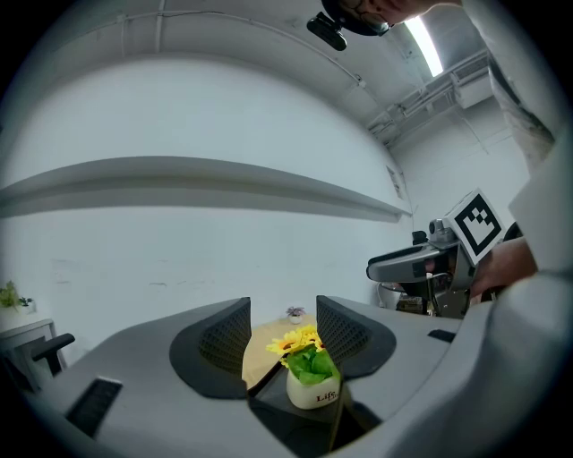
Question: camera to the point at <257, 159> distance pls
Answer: 59.7 cm

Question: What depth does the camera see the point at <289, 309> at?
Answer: 60.4 cm

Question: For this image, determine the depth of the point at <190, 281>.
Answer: 48.6 cm

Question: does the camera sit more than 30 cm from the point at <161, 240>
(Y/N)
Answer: Y

